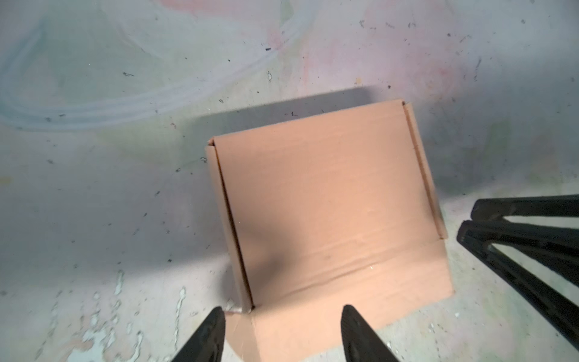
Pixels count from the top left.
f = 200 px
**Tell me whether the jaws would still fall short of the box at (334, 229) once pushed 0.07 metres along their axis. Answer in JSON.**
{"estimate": false}

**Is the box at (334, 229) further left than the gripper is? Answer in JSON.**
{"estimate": false}

